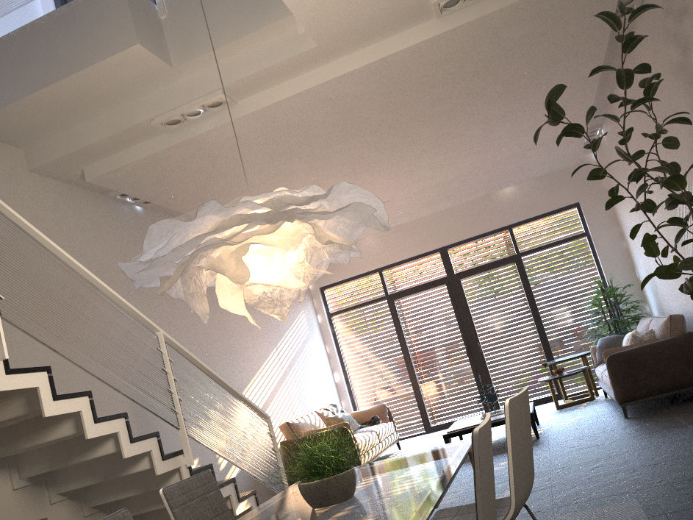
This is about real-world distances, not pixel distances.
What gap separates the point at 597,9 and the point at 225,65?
2944 mm

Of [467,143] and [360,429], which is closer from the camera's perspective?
[467,143]

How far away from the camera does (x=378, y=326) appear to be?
11215 mm

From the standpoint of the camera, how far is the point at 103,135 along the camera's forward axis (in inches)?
207

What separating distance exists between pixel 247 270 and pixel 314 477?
33.4 inches

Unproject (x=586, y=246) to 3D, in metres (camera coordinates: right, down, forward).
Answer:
(3.82, -0.21, 10.39)

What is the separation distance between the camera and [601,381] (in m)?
8.52

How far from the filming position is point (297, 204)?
2244 millimetres

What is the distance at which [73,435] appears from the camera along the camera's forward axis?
3.86m

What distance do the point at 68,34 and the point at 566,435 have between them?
5903 millimetres

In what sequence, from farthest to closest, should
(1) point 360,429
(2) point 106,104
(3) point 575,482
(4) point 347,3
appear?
(1) point 360,429 → (2) point 106,104 → (3) point 575,482 → (4) point 347,3

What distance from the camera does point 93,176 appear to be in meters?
5.64

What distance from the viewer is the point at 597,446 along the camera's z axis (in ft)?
19.0

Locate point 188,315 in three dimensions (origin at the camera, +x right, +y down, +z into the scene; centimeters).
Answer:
(-174, 62, 715)

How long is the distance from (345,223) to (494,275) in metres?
8.39

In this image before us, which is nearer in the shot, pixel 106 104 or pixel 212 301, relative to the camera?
pixel 106 104

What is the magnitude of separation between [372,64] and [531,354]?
679 centimetres

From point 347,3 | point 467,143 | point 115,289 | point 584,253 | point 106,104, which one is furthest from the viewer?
point 584,253

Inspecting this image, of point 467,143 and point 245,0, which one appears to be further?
point 467,143

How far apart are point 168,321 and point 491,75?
3966 mm

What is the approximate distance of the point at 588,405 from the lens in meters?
8.59

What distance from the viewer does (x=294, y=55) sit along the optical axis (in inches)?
191

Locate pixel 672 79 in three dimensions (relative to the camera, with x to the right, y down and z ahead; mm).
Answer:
(2689, -1489, 5442)
